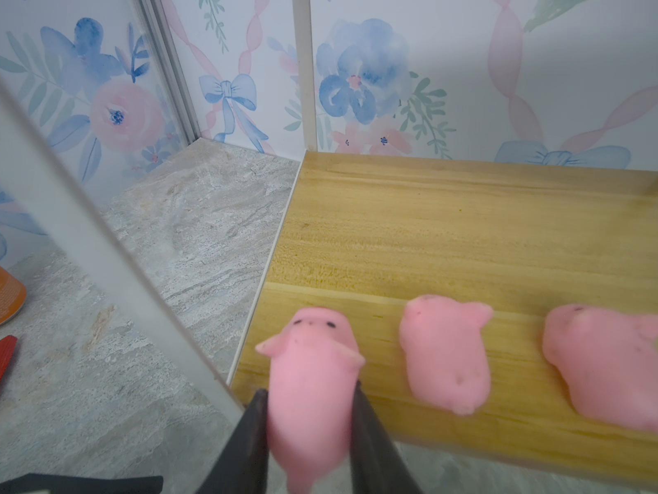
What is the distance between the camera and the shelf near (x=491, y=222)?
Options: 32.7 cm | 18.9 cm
18.9 cm
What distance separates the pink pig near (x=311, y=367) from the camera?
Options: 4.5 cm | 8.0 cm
8.0 cm
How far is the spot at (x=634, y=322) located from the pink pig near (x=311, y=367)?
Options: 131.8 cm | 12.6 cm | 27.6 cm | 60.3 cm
12.6 cm
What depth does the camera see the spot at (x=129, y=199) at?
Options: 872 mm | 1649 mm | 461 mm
461 mm
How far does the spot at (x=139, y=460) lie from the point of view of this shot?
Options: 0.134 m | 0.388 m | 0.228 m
0.228 m
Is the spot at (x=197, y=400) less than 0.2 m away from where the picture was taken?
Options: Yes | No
No
